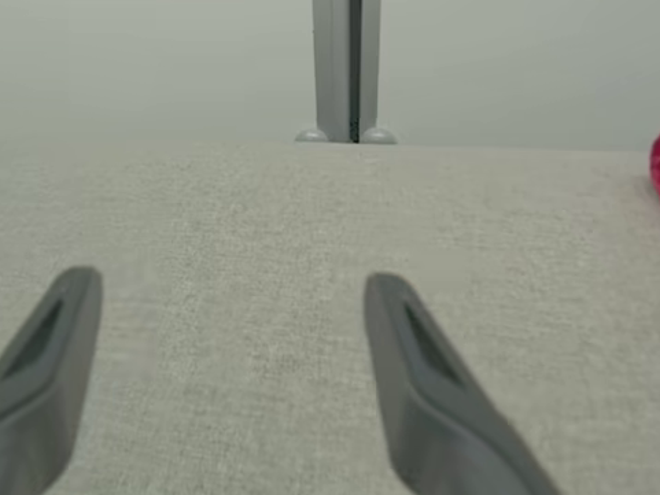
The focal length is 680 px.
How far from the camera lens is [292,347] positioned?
0.255 m

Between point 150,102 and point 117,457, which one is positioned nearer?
point 117,457

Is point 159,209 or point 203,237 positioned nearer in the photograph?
point 203,237

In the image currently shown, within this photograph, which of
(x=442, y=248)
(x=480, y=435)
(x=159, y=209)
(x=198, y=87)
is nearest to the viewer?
(x=480, y=435)

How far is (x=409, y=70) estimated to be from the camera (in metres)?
0.684

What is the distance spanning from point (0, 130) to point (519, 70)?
1.962ft

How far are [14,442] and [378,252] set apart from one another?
245 millimetres

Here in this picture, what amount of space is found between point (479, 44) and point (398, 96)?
91 mm

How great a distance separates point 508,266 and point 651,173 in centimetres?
13.1

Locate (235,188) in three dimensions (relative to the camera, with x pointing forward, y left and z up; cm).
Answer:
(36.9, 5.3, 3.3)

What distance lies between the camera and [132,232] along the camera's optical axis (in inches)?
12.87

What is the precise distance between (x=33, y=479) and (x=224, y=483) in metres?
0.140

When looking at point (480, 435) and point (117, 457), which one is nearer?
point (480, 435)

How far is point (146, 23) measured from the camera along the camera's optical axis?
68.6 centimetres

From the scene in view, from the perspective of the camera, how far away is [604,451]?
0.719ft

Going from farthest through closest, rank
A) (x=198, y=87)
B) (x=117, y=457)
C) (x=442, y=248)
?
(x=198, y=87), (x=442, y=248), (x=117, y=457)

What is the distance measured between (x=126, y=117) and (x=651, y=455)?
0.663 m

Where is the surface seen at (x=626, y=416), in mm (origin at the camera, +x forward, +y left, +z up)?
(231, -96, -55)

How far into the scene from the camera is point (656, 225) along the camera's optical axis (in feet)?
1.085

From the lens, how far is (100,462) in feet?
0.691

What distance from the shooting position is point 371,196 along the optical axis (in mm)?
357

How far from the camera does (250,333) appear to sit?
260 mm

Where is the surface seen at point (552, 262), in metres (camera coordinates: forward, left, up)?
(0.303, -0.094, -0.007)
